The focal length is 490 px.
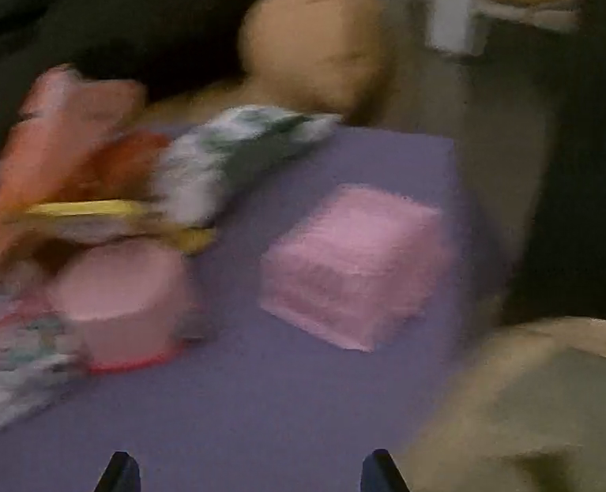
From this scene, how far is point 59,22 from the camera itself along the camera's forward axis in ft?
1.90

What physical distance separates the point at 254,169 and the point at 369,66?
21.4 centimetres

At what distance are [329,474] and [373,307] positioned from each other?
74 millimetres

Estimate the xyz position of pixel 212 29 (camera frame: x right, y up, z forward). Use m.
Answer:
(-0.109, 0.288, 0.589)

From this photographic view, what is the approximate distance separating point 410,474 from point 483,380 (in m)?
0.05

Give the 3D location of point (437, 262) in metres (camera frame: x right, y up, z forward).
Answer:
(0.070, -0.007, 0.249)

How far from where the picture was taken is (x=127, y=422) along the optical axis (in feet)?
0.61

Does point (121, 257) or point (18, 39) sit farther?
point (18, 39)

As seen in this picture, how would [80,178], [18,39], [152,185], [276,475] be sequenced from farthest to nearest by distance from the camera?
[18,39]
[152,185]
[80,178]
[276,475]

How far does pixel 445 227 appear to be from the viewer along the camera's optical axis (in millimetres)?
292

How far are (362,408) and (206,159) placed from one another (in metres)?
0.20

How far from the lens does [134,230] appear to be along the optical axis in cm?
22.7

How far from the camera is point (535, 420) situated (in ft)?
0.59

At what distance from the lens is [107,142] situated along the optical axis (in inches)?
10.43

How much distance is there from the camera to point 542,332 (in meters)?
0.20

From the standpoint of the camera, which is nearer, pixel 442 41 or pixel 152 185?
pixel 152 185

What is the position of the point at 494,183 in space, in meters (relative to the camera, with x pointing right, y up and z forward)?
(0.615, 0.219, 1.486)

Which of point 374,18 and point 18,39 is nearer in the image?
point 374,18

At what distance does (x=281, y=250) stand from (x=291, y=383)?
60mm

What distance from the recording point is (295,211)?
309 millimetres

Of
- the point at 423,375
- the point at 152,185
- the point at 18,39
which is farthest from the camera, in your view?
the point at 18,39

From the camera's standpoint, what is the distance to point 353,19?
0.46 meters

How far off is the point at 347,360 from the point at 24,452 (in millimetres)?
150
